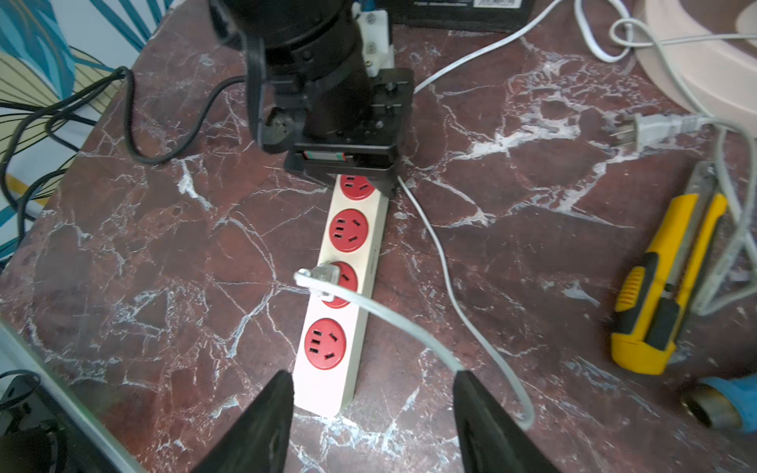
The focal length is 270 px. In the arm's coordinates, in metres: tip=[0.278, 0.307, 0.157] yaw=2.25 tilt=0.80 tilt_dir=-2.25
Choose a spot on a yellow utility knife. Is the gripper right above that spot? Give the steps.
Yellow utility knife: pixel (664, 286)
Where the gripper would land: (410, 352)
Gap right in the picture ≈ 0.181 m
Gap up in the picture ≈ 0.046 m
Picture right, in the arm's axes = (cos(yaw), sin(yaw)) = (cos(2.25), sin(2.25)) = (-0.628, 0.778)
Picture up, in the arm's axes = (-sin(yaw), cos(yaw)) = (-0.778, -0.628)
Move = gap right × picture right + gap up × picture up = 0.181 × (-0.628, 0.778) + 0.046 × (-0.778, -0.628) = (-0.149, 0.112) m
New position = tip + move = (0.278, 0.307) + (-0.149, 0.112) = (0.129, 0.419) m
Length of the move = √((-0.149)² + 0.112²) = 0.186 m
Lined up (within 0.02 m)? 0.186 ≥ 0.02, so no
